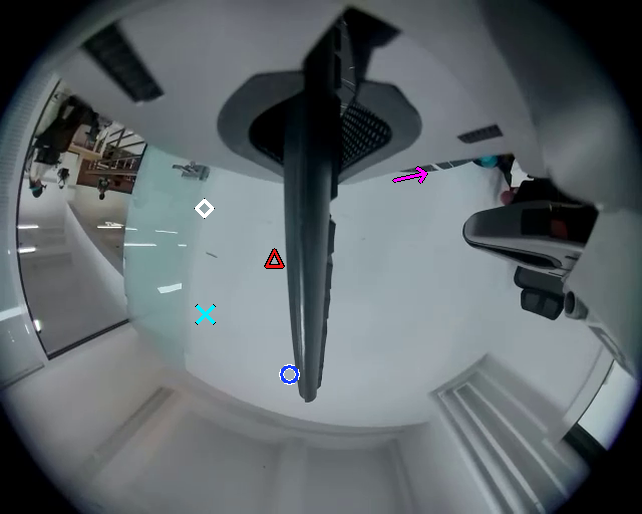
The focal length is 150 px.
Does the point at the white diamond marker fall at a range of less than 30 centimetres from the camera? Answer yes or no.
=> No.
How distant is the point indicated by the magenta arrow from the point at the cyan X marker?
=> ~161.7 centimetres.
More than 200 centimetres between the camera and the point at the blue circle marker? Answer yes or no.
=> No.
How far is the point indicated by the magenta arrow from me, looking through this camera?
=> ~70.2 centimetres.
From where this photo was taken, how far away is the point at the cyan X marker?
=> ~82.3 centimetres.
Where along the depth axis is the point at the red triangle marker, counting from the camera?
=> ~77.7 centimetres.
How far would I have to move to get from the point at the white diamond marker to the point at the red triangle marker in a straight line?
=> ~53.2 centimetres.
